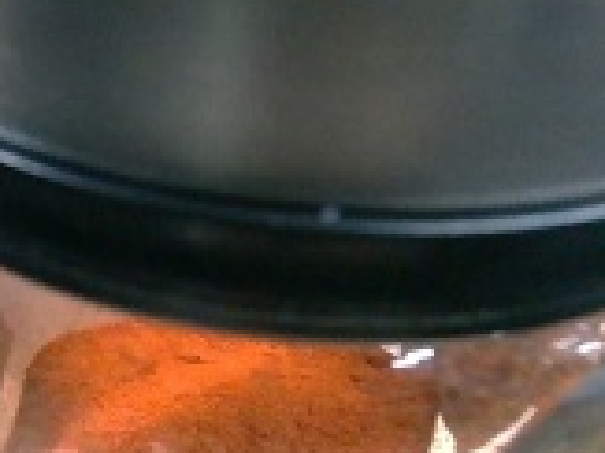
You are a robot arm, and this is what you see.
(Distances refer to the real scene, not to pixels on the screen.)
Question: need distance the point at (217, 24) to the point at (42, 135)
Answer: 14 millimeters or so.

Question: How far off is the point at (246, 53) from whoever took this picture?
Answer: Close to 46 millimeters.

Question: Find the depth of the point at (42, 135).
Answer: Around 50 millimeters.

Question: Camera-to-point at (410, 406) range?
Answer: It's roughly 62 millimeters from the lens.

